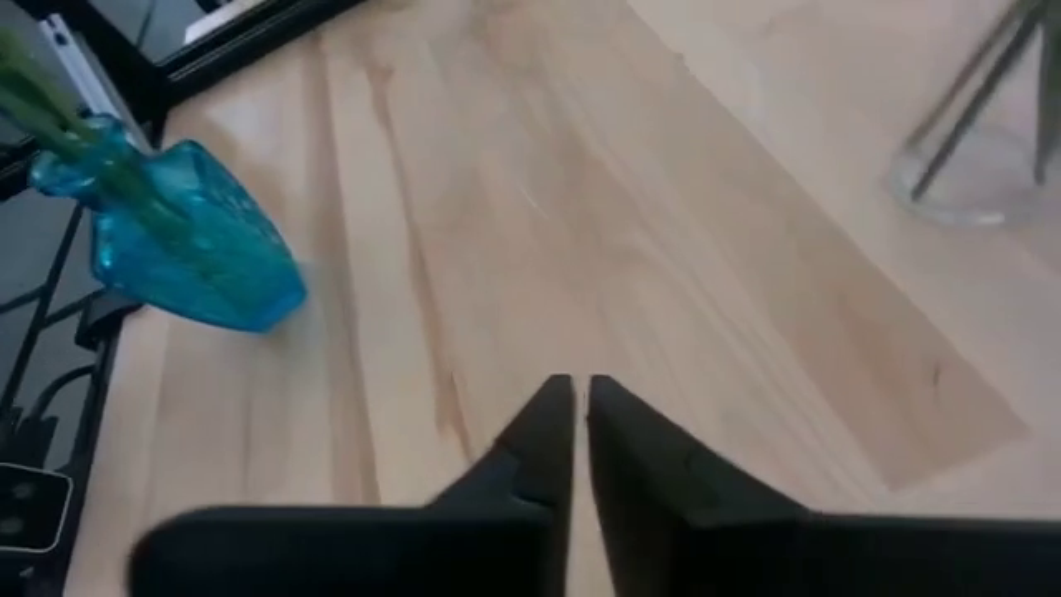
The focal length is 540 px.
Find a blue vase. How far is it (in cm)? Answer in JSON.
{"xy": [189, 249], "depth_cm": 25.8}
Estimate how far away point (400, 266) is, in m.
0.312
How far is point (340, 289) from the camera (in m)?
0.319
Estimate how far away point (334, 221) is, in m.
0.354
